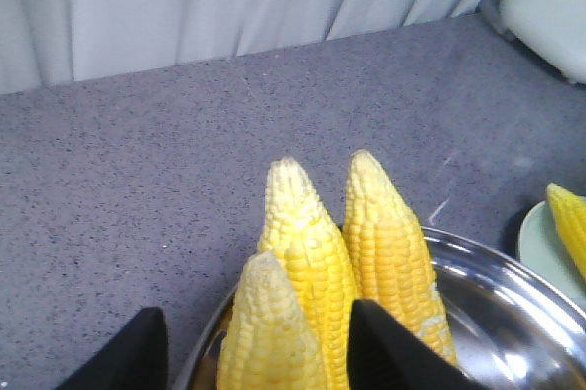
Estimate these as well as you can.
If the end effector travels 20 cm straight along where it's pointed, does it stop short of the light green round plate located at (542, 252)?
Yes

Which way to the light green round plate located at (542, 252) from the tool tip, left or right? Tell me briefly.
Should be right.

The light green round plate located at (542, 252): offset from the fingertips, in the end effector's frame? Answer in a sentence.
Move the gripper 27.7 cm to the right, 13.6 cm down and 31.9 cm forward.

